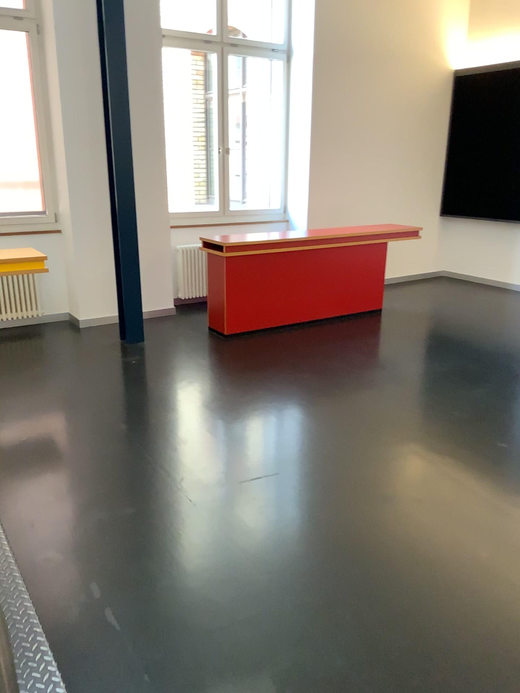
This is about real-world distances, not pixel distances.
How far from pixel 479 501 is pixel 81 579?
6.06ft

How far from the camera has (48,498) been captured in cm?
276

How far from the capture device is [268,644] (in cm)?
195

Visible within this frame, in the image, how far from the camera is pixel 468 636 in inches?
78.6

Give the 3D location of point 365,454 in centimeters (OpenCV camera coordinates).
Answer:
(60, 65, 323)

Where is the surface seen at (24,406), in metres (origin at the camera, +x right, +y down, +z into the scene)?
(-1.56, 0.45, 3.82)

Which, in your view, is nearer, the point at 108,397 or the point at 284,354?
the point at 108,397

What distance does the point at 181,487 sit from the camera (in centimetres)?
288

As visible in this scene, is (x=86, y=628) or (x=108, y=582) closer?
(x=86, y=628)

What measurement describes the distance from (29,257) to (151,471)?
215cm

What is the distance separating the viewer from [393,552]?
2.42m

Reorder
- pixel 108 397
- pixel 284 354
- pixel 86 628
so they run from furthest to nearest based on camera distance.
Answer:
pixel 284 354, pixel 108 397, pixel 86 628

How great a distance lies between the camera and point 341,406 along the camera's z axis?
387cm

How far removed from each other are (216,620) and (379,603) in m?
0.60

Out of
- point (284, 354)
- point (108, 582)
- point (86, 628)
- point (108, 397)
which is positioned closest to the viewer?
point (86, 628)

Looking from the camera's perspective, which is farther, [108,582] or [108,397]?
[108,397]

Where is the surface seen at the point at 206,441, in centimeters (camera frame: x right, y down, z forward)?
(-31, 60, 337)

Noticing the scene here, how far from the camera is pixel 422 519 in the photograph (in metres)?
2.64

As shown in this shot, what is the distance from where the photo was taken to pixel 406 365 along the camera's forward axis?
4.62m

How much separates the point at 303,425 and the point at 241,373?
38.8 inches

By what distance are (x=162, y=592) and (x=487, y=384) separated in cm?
300

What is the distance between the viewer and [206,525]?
8.48 ft

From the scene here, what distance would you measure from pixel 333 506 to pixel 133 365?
7.69 feet
